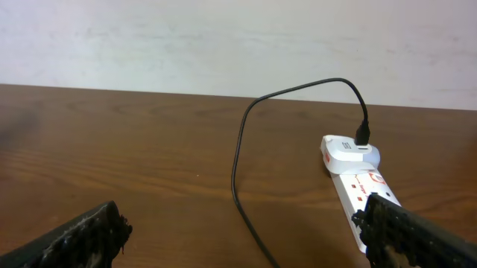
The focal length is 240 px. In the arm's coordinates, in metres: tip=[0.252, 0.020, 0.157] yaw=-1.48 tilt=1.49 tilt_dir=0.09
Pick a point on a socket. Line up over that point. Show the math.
Socket: pixel (358, 185)
Going straight down, the gripper lands: below the image
Gap right in the image ≈ 0.159 m
Gap up in the image ≈ 0.175 m
Image right, in the arm's axes = (cos(yaw), sin(yaw)) = (cos(-1.48), sin(-1.48)) = (0.091, -0.996)
Image up, in the arm's axes = (-sin(yaw), cos(yaw)) = (0.996, 0.091)
Move = gap right * image right + gap up * image up = 0.159 * (0.091, -0.996) + 0.175 * (0.996, 0.091) = (0.189, -0.142) m
Target = tip + move = (0.252, 0.020) + (0.189, -0.142) = (0.441, -0.122) m
Distance to move = sqrt(0.189^2 + (-0.142)^2) = 0.236 m
Lined up already (within 0.02 m)? 0.236 >= 0.02, so no
